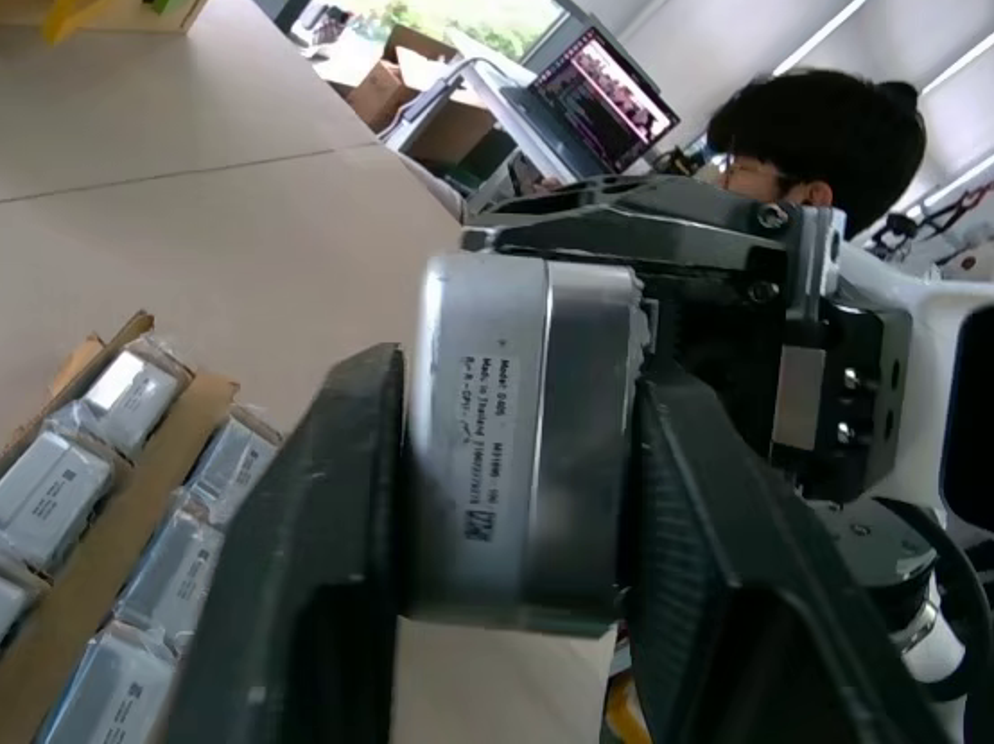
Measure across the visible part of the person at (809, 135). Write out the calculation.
Real size: about 23.9 cm
Endpoints: (727, 101), (913, 178)
Size in the image = sqrt((913 - 727)^2 + (178 - 101)^2) = 201 px
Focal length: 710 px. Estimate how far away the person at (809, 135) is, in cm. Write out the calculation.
Depth = focal length * real size / size in the image = 710 * 23.9 / 201 = 84.4 cm
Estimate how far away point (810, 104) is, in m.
0.845
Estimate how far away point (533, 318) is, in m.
0.077
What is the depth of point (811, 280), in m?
0.129
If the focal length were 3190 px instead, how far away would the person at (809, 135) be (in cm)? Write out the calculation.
Depth = focal length * real size / size in the image = 3190 * 23.9 / 201 = 379.3 cm
